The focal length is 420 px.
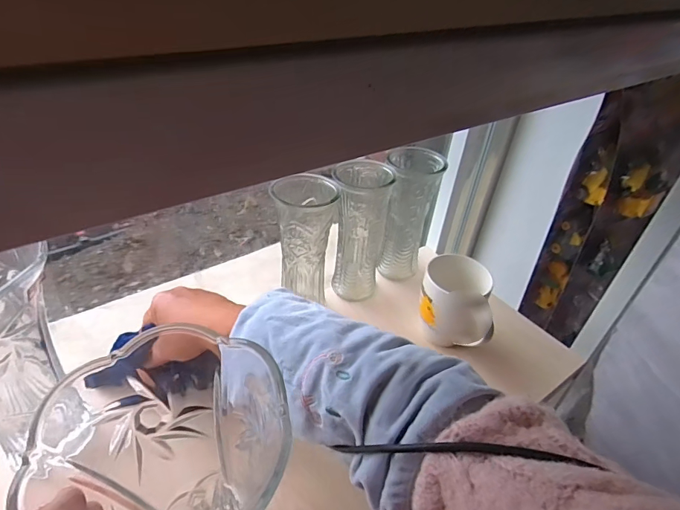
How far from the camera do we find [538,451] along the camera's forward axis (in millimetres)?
221

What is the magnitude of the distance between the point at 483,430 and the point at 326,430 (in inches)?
4.56

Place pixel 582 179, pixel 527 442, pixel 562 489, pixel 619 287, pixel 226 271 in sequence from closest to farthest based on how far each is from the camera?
1. pixel 562 489
2. pixel 527 442
3. pixel 619 287
4. pixel 582 179
5. pixel 226 271

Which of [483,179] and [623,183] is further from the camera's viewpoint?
[483,179]

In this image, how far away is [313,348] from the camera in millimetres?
318

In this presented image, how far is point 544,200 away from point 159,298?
68.5cm

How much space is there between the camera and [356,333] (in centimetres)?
32.7

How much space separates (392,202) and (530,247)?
416 millimetres

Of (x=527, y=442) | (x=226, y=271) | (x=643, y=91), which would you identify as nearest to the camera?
(x=527, y=442)

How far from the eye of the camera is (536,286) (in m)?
0.779

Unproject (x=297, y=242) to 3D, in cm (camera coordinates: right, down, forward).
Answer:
(-5.0, -1.4, 48.7)

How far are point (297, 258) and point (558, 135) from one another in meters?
0.501

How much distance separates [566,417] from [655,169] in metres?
0.637

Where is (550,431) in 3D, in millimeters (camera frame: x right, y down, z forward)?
(120, 101, 239)

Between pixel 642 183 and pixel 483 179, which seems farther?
pixel 483 179

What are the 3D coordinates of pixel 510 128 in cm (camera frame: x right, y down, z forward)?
(29.3, -21.8, 72.1)

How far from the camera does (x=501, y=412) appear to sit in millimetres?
245

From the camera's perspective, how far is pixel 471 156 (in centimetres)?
79.7

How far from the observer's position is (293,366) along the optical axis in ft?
1.047

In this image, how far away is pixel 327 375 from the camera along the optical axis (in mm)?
302

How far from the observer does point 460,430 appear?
0.796ft

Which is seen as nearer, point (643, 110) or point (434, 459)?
point (434, 459)

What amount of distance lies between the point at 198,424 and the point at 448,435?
166mm
